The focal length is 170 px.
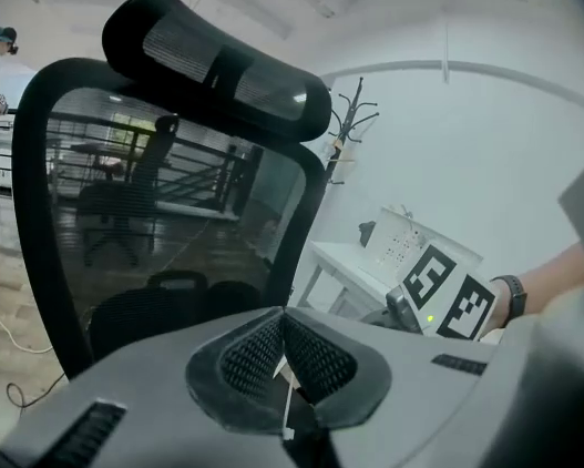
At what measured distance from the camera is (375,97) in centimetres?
96.9

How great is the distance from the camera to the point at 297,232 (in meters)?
0.34

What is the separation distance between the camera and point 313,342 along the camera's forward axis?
0.262 ft

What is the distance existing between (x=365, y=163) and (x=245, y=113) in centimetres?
108.0

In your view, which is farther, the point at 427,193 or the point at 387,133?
the point at 387,133

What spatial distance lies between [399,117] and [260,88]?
1153 millimetres

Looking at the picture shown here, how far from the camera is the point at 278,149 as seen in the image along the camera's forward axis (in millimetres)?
258

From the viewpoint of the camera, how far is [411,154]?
0.83m

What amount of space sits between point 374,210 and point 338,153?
420mm

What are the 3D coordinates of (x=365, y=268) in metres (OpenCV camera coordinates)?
(0.232, 0.112, 0.510)

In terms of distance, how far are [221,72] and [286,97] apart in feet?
0.33

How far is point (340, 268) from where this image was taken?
49.3 centimetres

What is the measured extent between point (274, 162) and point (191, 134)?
0.14 meters

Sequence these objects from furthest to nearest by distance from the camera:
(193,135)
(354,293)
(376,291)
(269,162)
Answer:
(354,293)
(376,291)
(269,162)
(193,135)

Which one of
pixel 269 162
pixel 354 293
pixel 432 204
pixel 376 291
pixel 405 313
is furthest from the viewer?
pixel 432 204

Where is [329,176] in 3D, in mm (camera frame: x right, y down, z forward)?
(242, -359, 1017)

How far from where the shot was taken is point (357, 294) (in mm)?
478

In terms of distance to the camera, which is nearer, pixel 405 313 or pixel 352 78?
pixel 405 313

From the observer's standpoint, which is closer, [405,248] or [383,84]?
[405,248]

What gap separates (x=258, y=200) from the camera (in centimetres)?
26.7

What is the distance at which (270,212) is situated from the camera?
0.29 meters

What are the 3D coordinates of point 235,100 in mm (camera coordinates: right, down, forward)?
(-75, -180, 180)

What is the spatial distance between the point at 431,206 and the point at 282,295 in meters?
0.91
